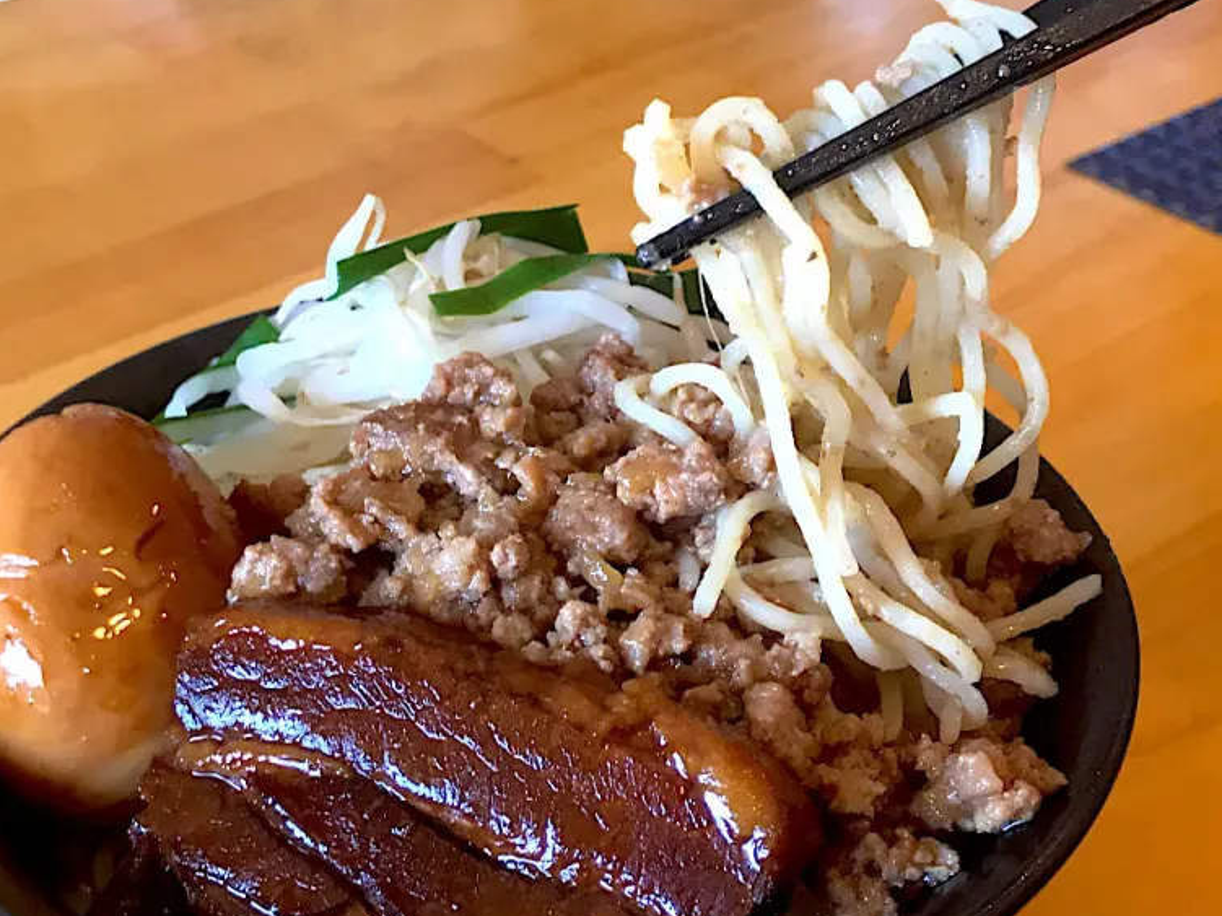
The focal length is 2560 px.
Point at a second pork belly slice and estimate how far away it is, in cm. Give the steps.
Location: (513, 754)
Endpoints: (187, 641), (806, 859)
Apparent size = sqrt((806 - 187)^2 + (859 - 641)^2) = 656 px
Actual size ≈ 9.1 cm
Depth = focal length * actual size / apparent size = 2560 * 9.1 / 656 = 35.5 cm
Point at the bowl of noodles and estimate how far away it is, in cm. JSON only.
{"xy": [545, 703], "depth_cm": 35.9}
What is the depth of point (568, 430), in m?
0.42
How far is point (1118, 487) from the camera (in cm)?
53.5
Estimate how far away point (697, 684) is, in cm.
37.3
